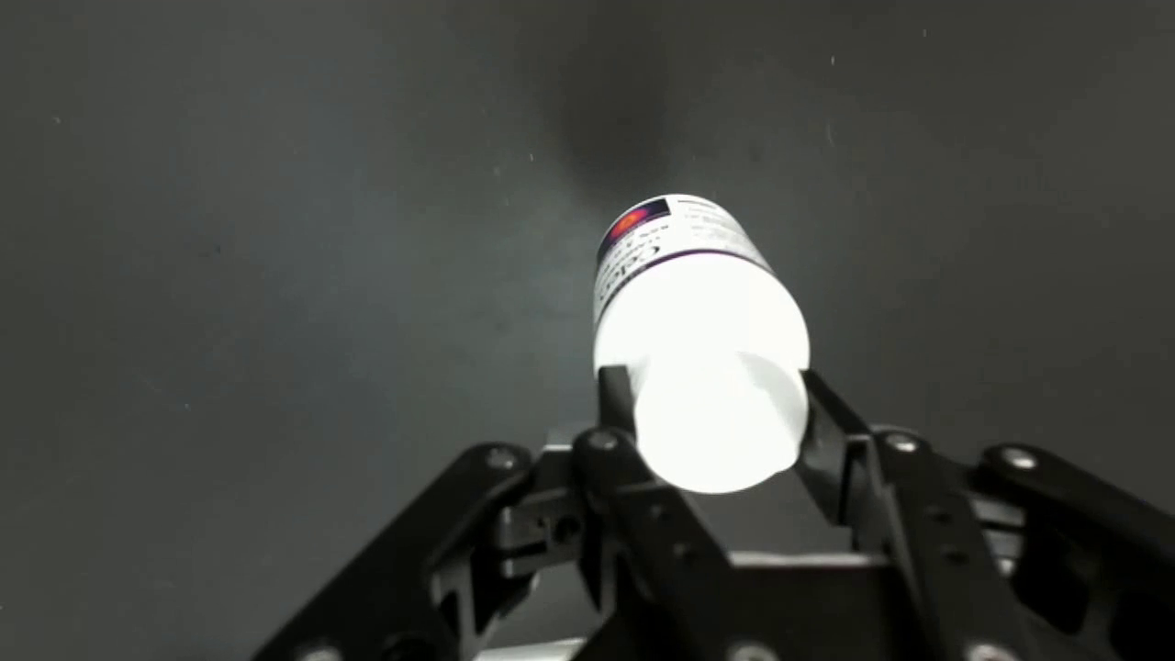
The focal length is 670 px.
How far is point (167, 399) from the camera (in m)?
0.36
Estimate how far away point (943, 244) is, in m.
0.37
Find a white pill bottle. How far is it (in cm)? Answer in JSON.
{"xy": [699, 319], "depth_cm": 15.9}
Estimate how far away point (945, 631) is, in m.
0.07
